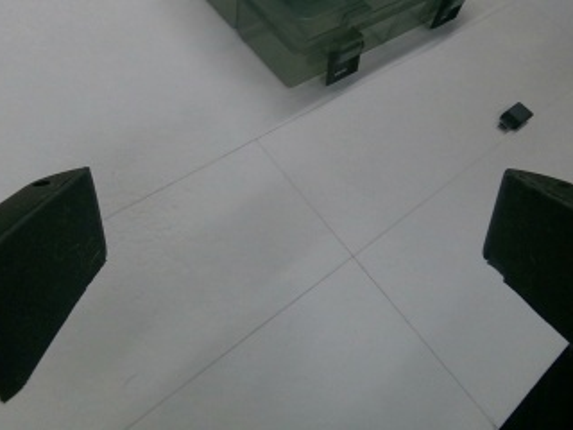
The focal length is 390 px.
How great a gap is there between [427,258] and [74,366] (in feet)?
0.622

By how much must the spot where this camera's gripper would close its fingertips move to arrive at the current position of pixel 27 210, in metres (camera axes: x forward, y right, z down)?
(-0.042, -0.045, 0.004)

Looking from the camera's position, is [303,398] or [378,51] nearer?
[303,398]

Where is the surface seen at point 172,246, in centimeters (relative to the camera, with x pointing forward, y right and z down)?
(20.1, -6.0, 1.6)

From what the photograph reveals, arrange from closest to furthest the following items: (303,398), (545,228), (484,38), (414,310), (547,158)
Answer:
(545,228) → (303,398) → (414,310) → (547,158) → (484,38)

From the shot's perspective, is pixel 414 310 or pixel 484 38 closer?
pixel 414 310

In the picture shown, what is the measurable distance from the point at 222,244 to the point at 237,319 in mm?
40

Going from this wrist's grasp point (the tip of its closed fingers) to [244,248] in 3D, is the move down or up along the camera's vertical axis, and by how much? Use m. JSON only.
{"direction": "down", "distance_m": 0.022}

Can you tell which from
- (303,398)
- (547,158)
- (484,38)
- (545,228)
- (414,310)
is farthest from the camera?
(484,38)

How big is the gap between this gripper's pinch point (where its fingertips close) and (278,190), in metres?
0.121

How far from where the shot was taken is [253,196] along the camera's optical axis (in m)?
0.223

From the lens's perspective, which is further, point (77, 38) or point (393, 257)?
point (77, 38)

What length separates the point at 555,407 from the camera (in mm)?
201

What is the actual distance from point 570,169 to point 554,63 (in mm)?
108

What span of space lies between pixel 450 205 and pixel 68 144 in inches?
9.09

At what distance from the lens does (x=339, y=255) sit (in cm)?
21.7

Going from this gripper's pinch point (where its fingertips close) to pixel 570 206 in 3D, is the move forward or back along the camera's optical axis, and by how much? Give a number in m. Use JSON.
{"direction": "back", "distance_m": 0.035}

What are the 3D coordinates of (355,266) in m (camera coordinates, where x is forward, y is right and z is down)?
(0.216, 0.038, 0.028)

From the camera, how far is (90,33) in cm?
25.5

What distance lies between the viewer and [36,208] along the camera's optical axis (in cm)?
6.6

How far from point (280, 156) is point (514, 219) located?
166mm

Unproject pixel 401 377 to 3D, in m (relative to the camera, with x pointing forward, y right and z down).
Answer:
(0.195, 0.057, 0.080)

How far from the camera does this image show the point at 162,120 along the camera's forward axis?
0.770ft

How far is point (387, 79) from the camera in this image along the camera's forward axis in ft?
0.936

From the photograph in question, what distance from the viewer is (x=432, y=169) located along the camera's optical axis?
0.841 ft

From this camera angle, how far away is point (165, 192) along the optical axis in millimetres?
214

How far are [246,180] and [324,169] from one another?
0.050 metres
